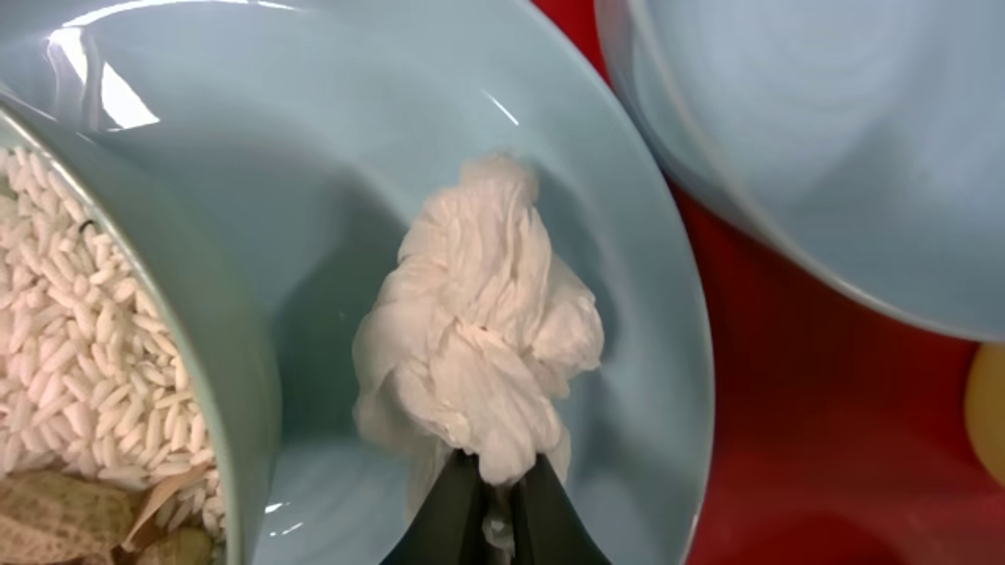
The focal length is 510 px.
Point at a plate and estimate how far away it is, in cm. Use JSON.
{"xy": [305, 109], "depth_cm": 9.5}
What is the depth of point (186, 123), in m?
0.093
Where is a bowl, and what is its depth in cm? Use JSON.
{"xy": [814, 107], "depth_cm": 10.3}
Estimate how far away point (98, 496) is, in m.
0.083
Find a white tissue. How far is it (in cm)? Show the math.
Position in the image: (479, 335)
Endpoints: (438, 193), (503, 484)
Size in pixels = sqrt((503 - 438)**2 + (484 - 193)**2) = 298 px
True size ~ 5.0 cm
Distance = focal length * true size / size in pixels = 510 * 5.0 / 298 = 8.6 cm
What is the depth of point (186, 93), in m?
0.092
